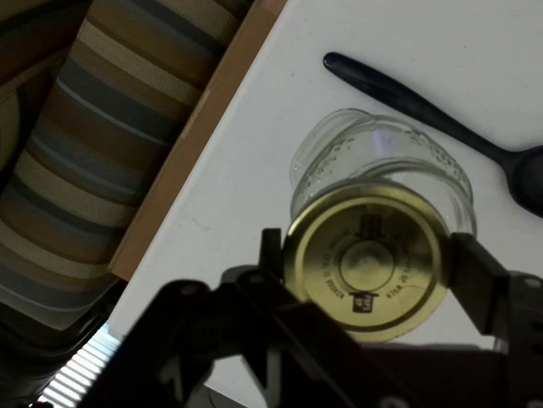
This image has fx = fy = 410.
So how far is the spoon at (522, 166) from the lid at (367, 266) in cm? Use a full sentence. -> The spoon at (522, 166) and the lid at (367, 266) sit about 22.8 centimeters from each other.
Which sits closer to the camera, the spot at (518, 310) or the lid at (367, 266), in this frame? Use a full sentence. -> Looking at the spot at (518, 310) and the lid at (367, 266), the camera sits closer to the spot at (518, 310).
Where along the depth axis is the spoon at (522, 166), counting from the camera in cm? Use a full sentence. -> From the viewpoint of this photo, the spoon at (522, 166) is 30.9 centimeters away.
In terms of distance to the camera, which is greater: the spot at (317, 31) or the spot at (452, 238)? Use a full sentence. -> Of the two, the spot at (317, 31) and the spot at (452, 238), the farther is the spot at (317, 31).
